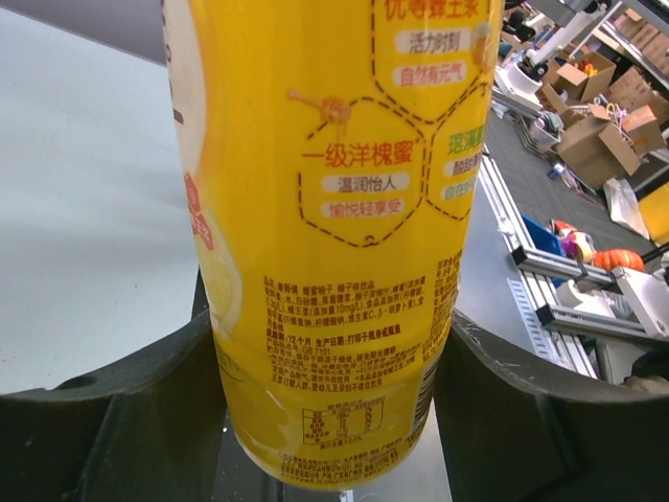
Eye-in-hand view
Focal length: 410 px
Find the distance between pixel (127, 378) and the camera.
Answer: It's about 3.0 inches away.
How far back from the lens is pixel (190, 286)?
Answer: Estimated at 16.7 inches.
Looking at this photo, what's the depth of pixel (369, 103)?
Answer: Pixel (369, 103) sits about 2.4 inches away.
